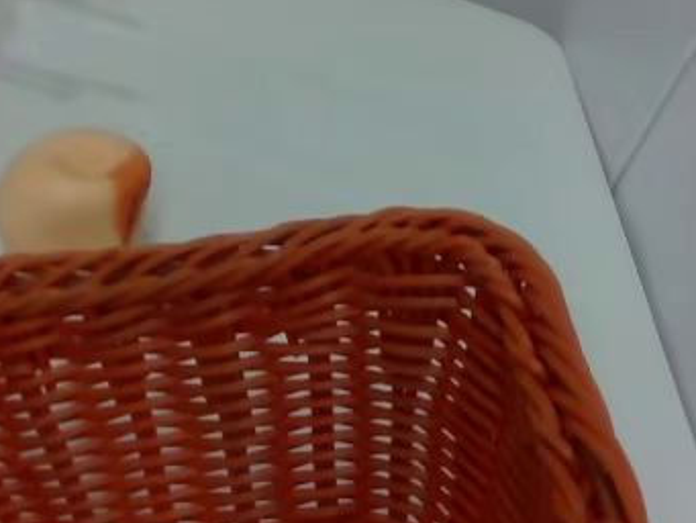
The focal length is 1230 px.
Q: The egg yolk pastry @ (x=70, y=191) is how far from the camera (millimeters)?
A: 417
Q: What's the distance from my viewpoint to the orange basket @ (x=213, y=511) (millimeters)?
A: 332
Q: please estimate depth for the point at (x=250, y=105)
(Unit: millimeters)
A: 586
